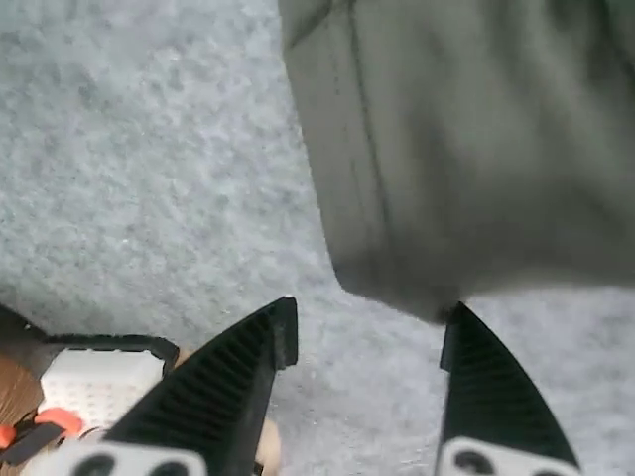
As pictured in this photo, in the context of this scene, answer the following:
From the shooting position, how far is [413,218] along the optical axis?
126mm

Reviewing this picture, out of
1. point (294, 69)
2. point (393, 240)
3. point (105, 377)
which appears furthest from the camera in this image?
point (105, 377)

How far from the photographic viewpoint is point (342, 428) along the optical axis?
20.3 centimetres

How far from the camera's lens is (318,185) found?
125mm

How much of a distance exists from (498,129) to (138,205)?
0.109 m

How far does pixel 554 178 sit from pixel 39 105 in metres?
0.142

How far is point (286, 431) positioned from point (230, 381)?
0.131 m

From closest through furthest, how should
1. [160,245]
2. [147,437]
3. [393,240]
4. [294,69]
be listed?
[147,437], [294,69], [393,240], [160,245]

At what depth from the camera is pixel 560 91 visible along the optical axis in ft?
0.325

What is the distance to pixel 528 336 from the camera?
14.6 cm

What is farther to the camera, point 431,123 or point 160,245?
point 160,245

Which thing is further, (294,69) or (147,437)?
(294,69)

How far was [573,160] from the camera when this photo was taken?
108 mm

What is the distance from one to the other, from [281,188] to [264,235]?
0.76 inches

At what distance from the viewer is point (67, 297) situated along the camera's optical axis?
18.3cm

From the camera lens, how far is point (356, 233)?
13.3cm

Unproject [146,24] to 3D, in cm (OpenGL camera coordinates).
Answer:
(-4.4, 5.1, -10.8)

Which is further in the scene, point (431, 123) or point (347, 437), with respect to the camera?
point (347, 437)

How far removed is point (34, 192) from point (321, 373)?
0.123 metres

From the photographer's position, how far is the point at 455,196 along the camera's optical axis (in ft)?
0.392

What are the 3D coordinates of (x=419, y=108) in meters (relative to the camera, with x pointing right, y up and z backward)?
(0.022, 0.031, -0.107)

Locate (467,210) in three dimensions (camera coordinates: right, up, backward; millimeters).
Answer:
(38, 8, -122)

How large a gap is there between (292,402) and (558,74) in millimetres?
161
